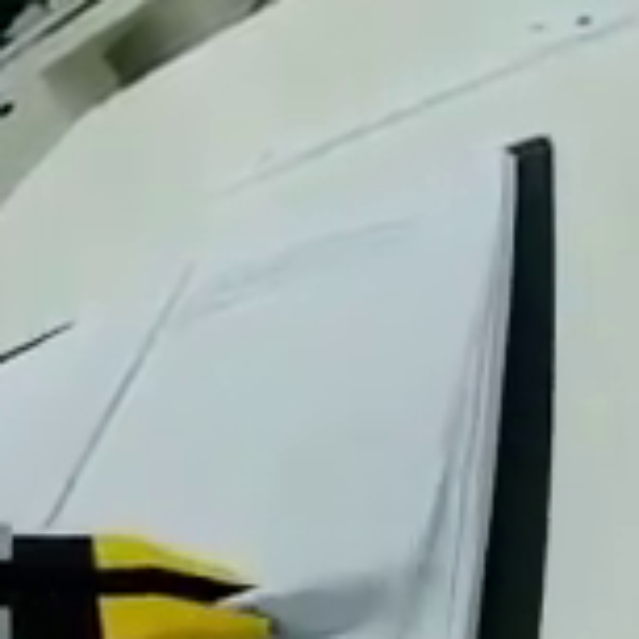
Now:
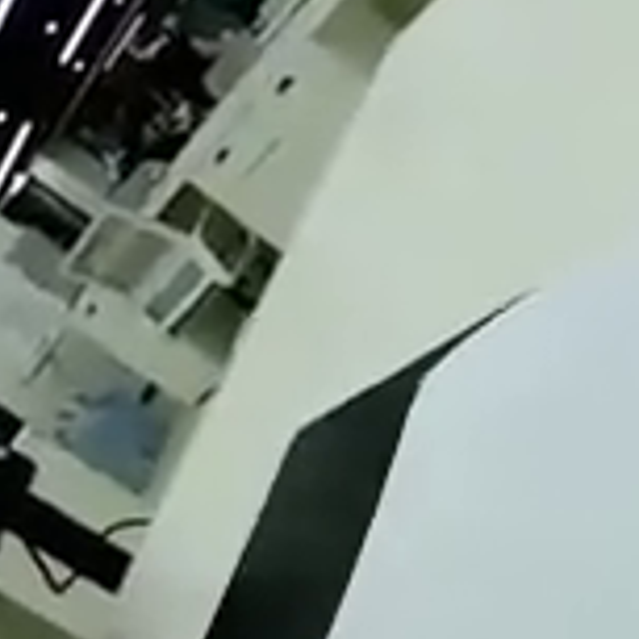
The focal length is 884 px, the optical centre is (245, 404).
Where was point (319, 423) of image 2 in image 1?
out of view
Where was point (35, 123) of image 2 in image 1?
out of view
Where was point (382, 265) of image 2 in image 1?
[0, 295]
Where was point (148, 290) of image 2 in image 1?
out of view
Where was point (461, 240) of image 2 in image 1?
[45, 289]
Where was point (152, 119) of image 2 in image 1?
out of view
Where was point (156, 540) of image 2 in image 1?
out of view
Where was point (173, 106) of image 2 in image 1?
out of view
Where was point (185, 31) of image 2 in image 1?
out of view
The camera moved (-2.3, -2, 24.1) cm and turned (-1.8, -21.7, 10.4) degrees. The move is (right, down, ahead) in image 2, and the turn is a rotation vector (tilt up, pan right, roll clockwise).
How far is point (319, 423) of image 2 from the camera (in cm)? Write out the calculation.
Match in image 1: out of view, so can't triangulate
Depth ~ 43.7 cm
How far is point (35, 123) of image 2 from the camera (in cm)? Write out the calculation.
Match in image 1: out of view, so can't triangulate
Depth ~ 524.1 cm
